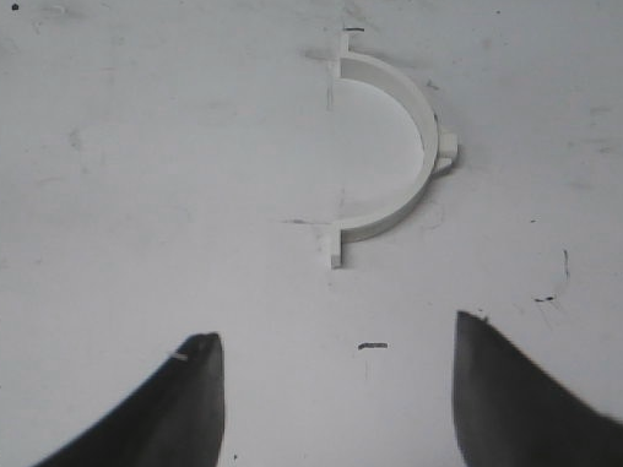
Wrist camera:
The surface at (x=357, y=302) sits 0.33 m from the camera.
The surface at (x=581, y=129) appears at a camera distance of 0.37 m.
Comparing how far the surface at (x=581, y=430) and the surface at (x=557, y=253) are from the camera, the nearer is the surface at (x=581, y=430).
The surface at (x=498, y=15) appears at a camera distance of 0.41 m.
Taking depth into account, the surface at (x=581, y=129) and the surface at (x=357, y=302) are 0.18 m apart.
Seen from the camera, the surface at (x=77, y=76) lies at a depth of 0.40 m.
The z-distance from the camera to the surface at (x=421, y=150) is 0.37 m.
